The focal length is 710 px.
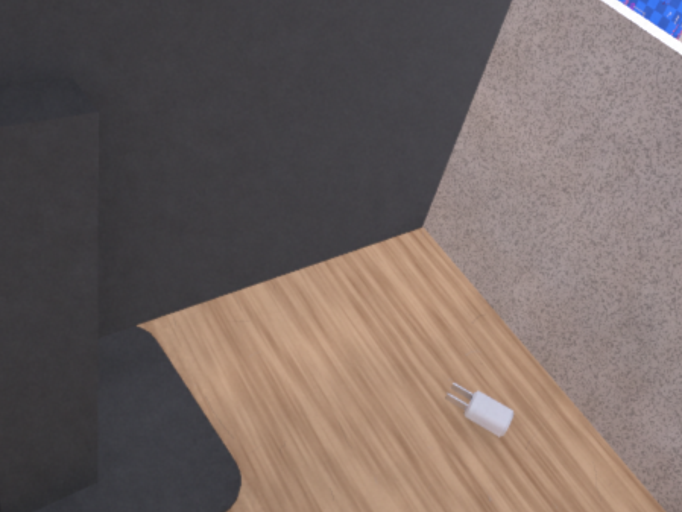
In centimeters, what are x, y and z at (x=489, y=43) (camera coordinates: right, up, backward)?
(9.1, 13.1, -43.6)

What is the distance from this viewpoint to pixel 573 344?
2.453ft

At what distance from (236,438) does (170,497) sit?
0.066 m

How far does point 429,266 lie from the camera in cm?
68.6

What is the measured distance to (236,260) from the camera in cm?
42.8

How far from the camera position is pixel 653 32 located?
1.990 ft

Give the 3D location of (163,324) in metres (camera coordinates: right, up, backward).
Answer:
(-0.139, -0.054, -0.563)

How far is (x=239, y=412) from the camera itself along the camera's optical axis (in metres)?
0.519

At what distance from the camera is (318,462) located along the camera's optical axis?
503 millimetres

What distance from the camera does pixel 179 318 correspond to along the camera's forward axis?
0.571 m

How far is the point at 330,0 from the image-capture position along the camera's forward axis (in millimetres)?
338

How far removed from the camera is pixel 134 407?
49.2 centimetres

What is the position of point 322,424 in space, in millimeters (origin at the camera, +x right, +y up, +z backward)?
(-13, -125, -527)

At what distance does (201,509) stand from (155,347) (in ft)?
0.437
